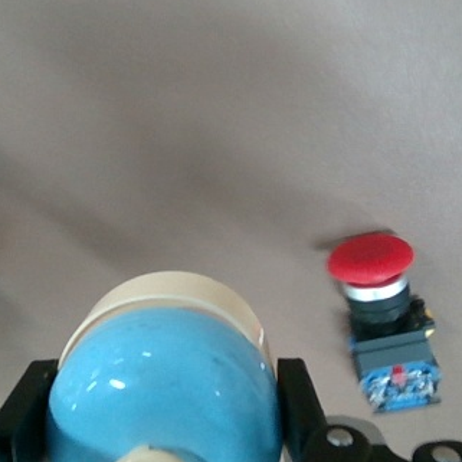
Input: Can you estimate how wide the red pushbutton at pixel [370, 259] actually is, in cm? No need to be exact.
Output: roughly 4 cm
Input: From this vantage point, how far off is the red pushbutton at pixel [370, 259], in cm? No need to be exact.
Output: roughly 25 cm
